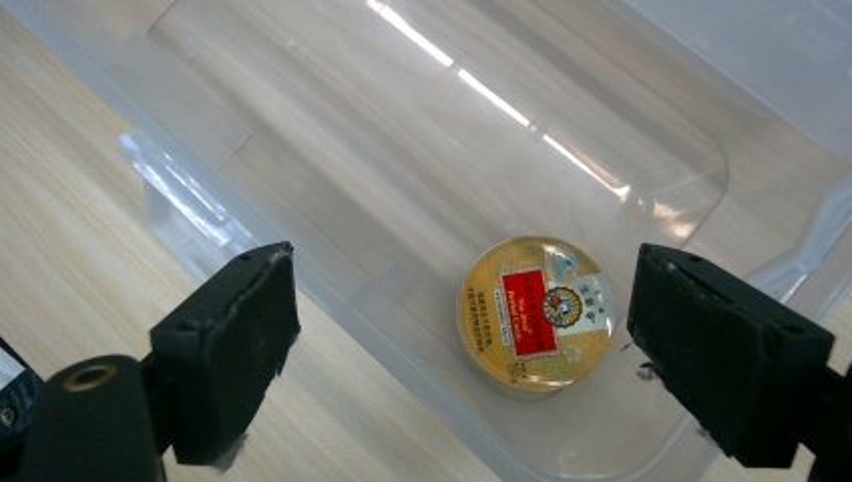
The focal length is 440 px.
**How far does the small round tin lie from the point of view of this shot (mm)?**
193

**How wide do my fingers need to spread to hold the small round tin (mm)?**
68

